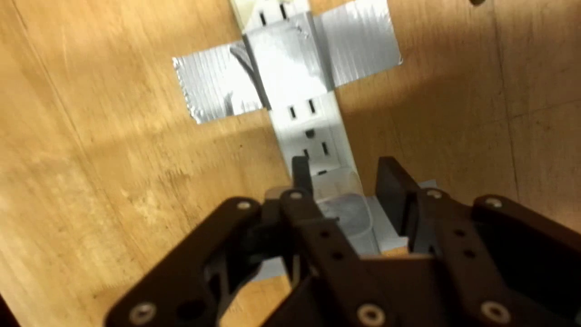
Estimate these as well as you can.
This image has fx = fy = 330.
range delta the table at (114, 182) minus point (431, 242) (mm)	162
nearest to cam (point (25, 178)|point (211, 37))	point (211, 37)
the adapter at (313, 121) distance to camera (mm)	210
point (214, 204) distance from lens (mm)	263
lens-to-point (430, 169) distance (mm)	239
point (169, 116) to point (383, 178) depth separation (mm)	75
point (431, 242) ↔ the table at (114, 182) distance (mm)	247
